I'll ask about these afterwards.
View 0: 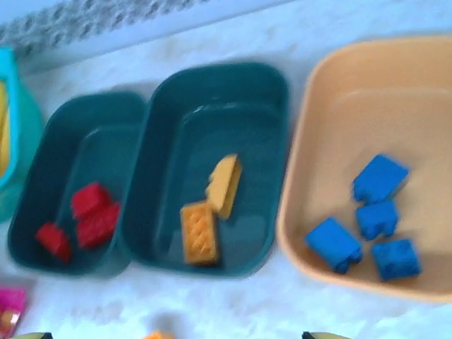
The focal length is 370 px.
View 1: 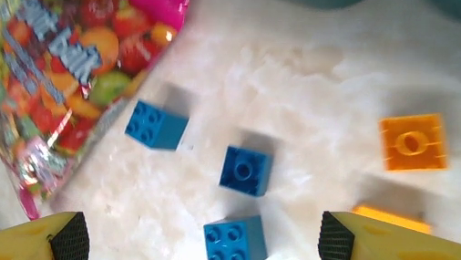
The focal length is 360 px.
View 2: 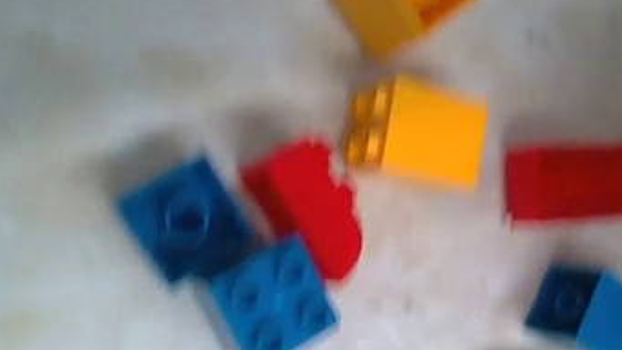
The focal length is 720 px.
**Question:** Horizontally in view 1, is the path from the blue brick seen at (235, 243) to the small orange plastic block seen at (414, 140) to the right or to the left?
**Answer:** right

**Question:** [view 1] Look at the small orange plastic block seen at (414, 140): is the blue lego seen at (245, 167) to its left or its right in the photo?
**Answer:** left

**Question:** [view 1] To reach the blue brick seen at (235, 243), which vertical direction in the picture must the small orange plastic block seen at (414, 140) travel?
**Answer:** down

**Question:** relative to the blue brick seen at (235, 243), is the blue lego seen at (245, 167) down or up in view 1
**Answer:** up

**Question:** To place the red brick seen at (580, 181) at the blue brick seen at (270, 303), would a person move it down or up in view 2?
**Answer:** down

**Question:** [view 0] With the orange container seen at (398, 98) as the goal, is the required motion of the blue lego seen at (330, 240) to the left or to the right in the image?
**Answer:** right

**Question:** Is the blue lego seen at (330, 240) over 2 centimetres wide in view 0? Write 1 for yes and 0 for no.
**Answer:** 1

